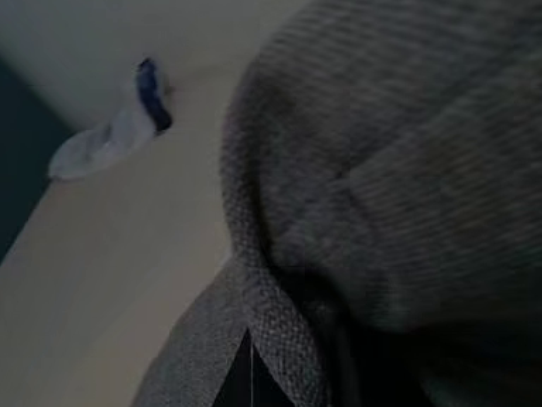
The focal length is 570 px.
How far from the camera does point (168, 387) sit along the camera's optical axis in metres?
0.12

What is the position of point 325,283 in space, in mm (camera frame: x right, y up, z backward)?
(7, -11, -76)

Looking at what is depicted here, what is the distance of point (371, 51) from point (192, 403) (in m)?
0.07

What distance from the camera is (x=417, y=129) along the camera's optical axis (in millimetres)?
65

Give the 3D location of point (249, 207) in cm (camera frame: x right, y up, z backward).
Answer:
(-0.3, -0.1, -7.5)

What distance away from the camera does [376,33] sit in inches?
2.49

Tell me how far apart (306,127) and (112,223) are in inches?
34.93

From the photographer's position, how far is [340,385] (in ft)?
0.24

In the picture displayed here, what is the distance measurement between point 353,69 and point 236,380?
0.04 m

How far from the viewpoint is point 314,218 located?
0.240 feet

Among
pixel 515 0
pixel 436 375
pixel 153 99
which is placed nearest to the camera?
pixel 515 0

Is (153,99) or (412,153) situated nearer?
(412,153)

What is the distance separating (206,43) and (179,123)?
142mm

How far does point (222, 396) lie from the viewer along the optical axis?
0.241 ft

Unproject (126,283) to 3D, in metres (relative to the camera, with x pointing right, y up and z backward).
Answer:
(-0.202, -0.111, -0.787)

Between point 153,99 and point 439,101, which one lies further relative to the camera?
point 153,99

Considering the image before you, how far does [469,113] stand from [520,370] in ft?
0.17

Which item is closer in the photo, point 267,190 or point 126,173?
point 267,190

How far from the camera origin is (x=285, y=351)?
0.07 meters

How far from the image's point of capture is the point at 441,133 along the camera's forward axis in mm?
63

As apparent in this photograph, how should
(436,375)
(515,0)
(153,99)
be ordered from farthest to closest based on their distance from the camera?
1. (153,99)
2. (436,375)
3. (515,0)

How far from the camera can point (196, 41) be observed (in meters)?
0.86
